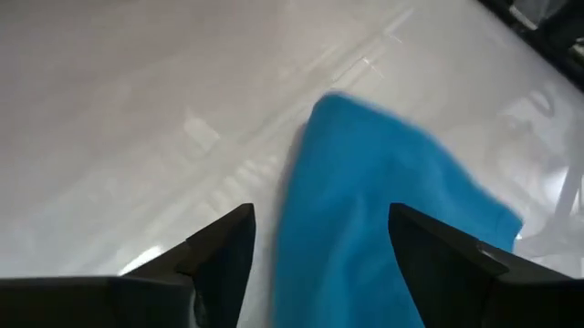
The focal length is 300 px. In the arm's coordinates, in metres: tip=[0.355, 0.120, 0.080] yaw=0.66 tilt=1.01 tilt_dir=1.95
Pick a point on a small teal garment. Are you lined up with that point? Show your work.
Small teal garment: at (371, 163)
Where the gripper would land if lowered vertically: (257, 273)
Gap right in the image ≈ 0.073 m
Gap up in the image ≈ 0.080 m
Image right, in the arm's axes = (cos(yaw), sin(yaw)) = (cos(0.66), sin(0.66)) = (0.790, 0.613)
Image up, in the arm's axes = (-sin(yaw), cos(yaw)) = (-0.613, 0.790)
Move = gap right * image right + gap up * image up = 0.073 * (0.790, 0.613) + 0.080 * (-0.613, 0.790) = (0.009, 0.108) m
Target = tip + move = (0.355, 0.120) + (0.009, 0.108) = (0.364, 0.228) m
Length of the move = sqrt(0.009^2 + 0.108^2) = 0.108 m
Lined up (within 0.02 m)? 0.108 >= 0.02, so no
